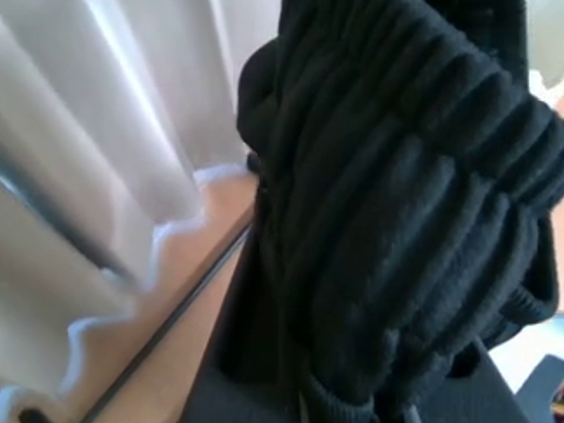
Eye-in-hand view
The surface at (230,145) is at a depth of 130 cm.
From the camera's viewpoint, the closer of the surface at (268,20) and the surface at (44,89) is the surface at (44,89).
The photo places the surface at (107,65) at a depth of 82 cm.
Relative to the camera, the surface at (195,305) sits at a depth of 129 cm.
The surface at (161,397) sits 121 cm from the camera.
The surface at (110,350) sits 127 cm from the camera.
